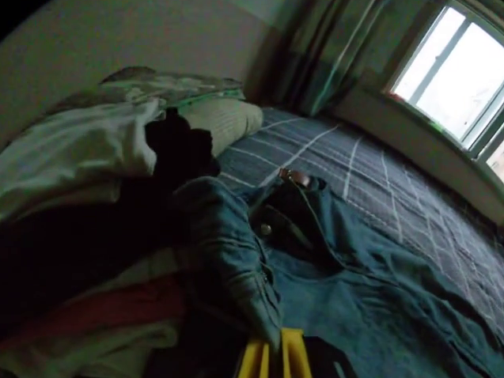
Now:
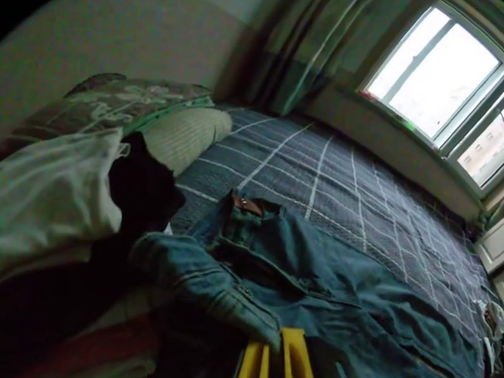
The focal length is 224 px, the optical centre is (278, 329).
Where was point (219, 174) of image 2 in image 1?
[252, 162]
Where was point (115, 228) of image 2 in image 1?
[149, 168]
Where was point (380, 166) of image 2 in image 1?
[409, 167]
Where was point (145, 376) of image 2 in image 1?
[164, 346]
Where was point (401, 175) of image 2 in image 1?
[431, 177]
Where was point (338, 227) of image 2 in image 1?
[373, 218]
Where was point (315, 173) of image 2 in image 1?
[347, 168]
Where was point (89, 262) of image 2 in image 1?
[116, 203]
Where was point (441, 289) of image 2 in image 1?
[477, 290]
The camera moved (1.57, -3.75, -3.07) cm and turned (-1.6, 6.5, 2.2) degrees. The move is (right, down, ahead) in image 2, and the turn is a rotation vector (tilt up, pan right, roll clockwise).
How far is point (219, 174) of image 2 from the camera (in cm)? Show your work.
Same point in image 1: (252, 162)
Lens distortion: too large to triangulate
Depth by eye ≈ 49.2 cm
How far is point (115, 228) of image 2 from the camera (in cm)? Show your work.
Same point in image 1: (149, 168)
Lens distortion: too large to triangulate
Depth by eye ≈ 13.2 cm
